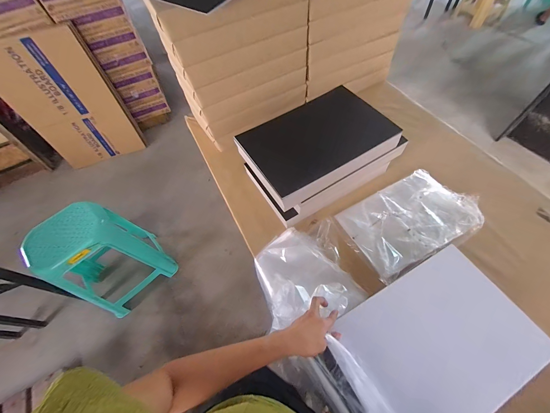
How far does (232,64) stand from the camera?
73.1 cm

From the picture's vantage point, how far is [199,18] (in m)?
0.583

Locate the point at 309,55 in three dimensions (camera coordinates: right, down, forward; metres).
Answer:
(0.117, -0.517, 0.831)

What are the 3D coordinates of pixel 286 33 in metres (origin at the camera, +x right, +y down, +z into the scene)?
(0.036, -0.524, 0.737)

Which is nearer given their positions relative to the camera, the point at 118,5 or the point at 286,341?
the point at 286,341

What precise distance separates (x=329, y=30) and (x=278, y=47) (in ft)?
0.632

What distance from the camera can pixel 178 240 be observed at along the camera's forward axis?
6.155ft

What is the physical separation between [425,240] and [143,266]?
1.842 metres

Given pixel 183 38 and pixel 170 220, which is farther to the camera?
pixel 170 220

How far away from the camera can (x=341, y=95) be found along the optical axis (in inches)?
29.51

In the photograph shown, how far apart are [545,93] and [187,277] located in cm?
299.0

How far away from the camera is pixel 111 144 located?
2.438 meters

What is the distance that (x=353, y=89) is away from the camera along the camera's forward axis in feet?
3.412

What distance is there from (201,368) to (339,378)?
0.256 metres

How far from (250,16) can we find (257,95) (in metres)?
0.237

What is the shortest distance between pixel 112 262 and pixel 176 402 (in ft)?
5.531

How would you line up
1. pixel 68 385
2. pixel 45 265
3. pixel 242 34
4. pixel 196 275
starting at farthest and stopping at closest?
pixel 196 275 → pixel 45 265 → pixel 242 34 → pixel 68 385

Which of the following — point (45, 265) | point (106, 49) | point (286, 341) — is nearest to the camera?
point (286, 341)

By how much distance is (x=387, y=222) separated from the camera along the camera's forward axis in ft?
2.298

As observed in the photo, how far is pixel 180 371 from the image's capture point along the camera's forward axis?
1.214 feet

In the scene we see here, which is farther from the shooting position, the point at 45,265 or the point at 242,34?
the point at 45,265

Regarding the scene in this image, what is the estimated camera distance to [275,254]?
0.678 meters

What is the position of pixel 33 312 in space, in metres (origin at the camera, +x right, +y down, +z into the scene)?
(-1.725, 0.752, 1.737)
